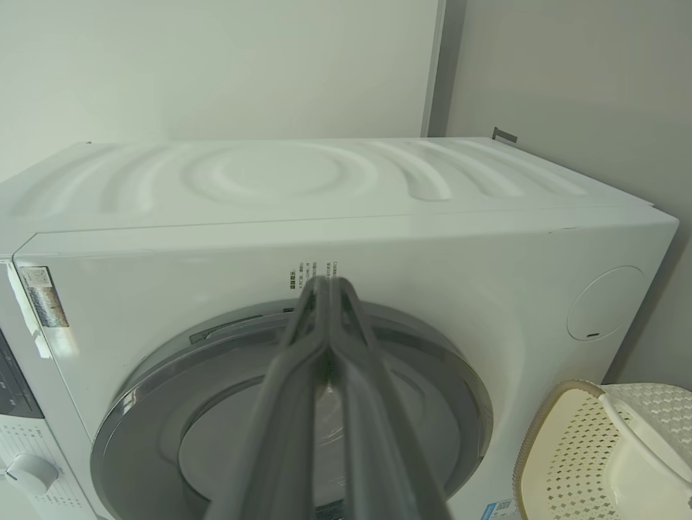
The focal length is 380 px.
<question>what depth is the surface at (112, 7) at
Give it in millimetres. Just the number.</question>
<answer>647</answer>
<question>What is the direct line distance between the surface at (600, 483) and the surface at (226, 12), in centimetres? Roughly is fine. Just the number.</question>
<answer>99</answer>
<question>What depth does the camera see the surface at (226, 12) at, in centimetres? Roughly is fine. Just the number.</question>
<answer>71</answer>
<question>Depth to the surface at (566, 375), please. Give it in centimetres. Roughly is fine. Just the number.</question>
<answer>47</answer>
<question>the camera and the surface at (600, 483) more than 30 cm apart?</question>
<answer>yes</answer>
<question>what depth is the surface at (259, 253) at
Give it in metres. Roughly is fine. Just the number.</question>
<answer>0.32</answer>
